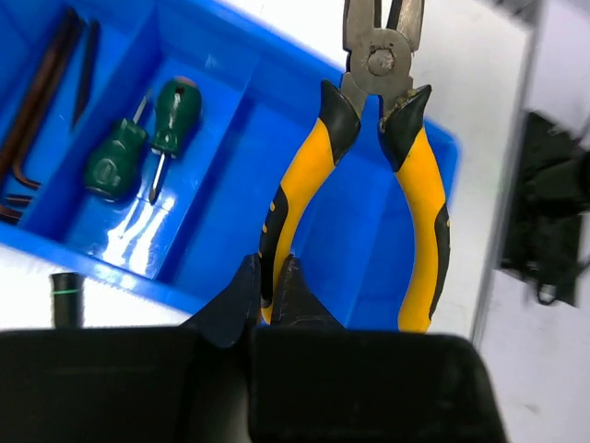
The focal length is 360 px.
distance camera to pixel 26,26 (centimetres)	26.1
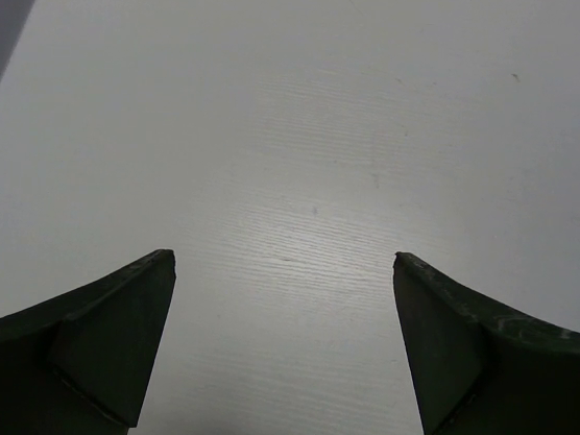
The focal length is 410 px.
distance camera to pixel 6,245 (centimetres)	35.6
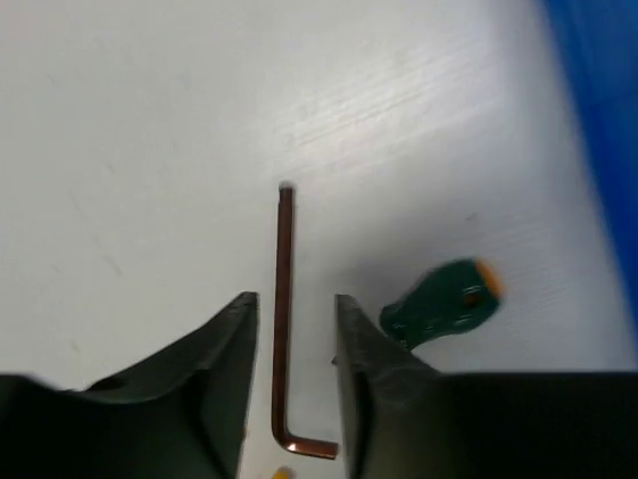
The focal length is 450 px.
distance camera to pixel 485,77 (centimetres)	21.8
